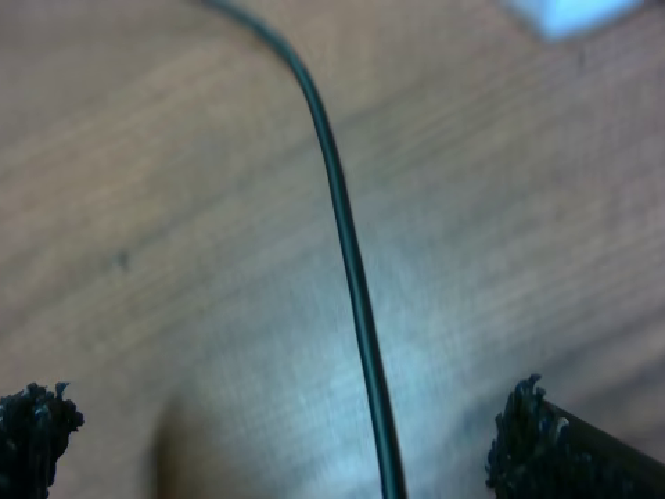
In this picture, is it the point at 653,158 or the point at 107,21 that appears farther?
the point at 107,21

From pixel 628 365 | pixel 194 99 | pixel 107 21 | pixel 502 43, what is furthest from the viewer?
pixel 107 21

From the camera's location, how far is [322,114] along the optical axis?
0.154 metres

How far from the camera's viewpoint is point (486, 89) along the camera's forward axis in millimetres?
144

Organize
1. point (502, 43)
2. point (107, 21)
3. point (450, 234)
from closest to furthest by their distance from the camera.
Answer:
point (450, 234) < point (502, 43) < point (107, 21)

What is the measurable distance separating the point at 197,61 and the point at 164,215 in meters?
0.070

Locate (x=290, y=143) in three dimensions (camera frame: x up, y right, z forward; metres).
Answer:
(0.036, -0.015, 0.152)

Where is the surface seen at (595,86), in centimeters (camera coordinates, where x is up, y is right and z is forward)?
(4.7, 7.5, 13.6)

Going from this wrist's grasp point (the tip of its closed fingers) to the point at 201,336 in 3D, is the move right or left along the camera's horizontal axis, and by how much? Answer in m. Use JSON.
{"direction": "left", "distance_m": 0.029}

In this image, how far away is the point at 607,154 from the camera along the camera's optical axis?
0.418ft

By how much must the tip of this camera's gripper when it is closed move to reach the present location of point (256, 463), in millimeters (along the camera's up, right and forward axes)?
(-21, -10, 21)

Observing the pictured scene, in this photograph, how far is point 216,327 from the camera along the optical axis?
0.132 metres

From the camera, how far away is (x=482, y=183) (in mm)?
132

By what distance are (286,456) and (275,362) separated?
24 mm

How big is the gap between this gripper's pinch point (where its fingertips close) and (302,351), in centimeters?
3.1

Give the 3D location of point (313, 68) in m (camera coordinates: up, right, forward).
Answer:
(0.066, -0.007, 0.163)

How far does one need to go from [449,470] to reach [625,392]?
0.042 m

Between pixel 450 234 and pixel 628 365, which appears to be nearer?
pixel 628 365

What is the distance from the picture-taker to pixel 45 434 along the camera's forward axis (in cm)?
8.2

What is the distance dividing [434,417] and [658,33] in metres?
0.126

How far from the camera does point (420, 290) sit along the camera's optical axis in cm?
12.4

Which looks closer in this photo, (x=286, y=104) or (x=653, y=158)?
(x=653, y=158)

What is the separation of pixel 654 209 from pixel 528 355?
0.049 metres

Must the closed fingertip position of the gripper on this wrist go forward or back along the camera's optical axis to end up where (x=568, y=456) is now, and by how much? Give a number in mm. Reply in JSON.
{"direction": "back", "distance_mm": 17}

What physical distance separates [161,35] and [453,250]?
0.157 meters

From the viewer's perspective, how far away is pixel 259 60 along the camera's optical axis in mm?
171

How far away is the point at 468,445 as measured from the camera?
109 mm
